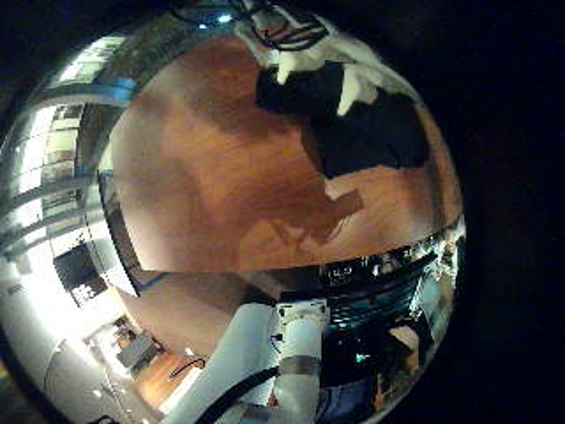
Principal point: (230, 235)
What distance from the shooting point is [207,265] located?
297 millimetres

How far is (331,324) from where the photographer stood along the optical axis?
0.258 m

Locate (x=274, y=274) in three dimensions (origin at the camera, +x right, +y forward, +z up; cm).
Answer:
(37.3, 104.6, -33.2)

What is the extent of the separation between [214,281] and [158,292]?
143.0cm

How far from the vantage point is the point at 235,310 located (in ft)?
4.510

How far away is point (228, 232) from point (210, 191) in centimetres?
8.3

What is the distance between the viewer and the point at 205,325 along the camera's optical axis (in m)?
1.790

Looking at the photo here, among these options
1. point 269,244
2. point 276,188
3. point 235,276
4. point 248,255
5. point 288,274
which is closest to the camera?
point 276,188

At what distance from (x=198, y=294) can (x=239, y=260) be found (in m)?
1.533

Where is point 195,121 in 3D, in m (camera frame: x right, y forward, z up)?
(-0.068, 0.203, 0.225)

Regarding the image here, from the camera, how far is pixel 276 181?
0.187m

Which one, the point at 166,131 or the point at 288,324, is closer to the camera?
the point at 166,131

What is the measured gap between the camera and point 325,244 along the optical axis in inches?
7.18

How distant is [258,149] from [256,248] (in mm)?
166

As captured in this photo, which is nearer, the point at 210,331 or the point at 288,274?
the point at 288,274

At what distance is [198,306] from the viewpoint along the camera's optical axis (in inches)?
65.33

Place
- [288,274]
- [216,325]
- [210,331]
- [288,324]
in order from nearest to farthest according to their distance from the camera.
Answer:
[288,324]
[288,274]
[216,325]
[210,331]

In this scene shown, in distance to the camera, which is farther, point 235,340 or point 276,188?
point 235,340

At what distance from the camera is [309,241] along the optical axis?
19.2 centimetres

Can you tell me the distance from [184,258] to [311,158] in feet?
1.099

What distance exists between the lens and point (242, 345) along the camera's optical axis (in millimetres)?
728

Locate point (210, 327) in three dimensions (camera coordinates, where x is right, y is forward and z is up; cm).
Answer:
(-28.8, 174.6, -141.3)

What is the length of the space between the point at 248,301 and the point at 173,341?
3365mm
